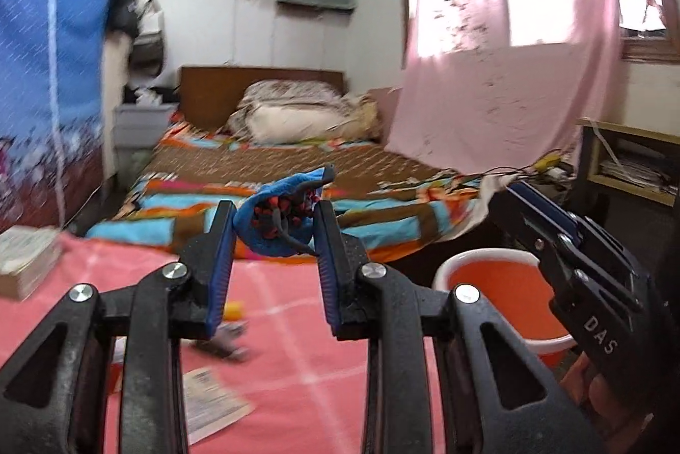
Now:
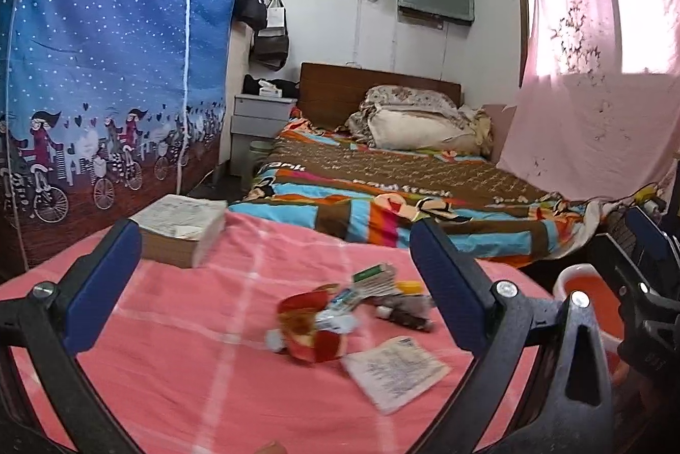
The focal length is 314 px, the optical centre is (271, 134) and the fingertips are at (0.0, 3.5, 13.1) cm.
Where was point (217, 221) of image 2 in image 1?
[47, 251]
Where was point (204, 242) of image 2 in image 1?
[30, 275]
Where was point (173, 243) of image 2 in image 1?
out of view
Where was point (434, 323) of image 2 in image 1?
[246, 352]
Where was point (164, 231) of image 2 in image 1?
out of view
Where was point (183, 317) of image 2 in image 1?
[5, 349]
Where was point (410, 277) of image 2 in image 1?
[232, 298]
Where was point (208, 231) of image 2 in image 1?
[35, 264]
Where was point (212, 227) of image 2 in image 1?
[39, 259]
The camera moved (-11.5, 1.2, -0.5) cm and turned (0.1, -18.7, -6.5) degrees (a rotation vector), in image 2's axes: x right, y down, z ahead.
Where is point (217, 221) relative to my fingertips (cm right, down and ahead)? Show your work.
In image 1: (47, 251)
Lens distortion: too large to triangulate
Depth by eye ≈ 36.5 cm
Right of the camera ≈ -6.6 cm
Down from the camera ≈ 10.5 cm
Offset = (right, down, depth) - fingertips = (-6.6, 10.5, 36.5) - (0.0, 3.5, 13.1) = (-6.6, 7.0, 23.4) cm
Between the fingers? no
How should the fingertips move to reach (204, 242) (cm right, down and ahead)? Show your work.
In image 1: (30, 275)
Lens distortion: too large to triangulate
Depth by eye ≈ 31.5 cm
Right of the camera ≈ -7.2 cm
Down from the camera ≈ 11.5 cm
Offset = (right, down, depth) - fingertips = (-7.2, 11.5, 31.5) - (0.0, 3.5, 13.1) = (-7.2, 8.0, 18.4) cm
Between the fingers? no
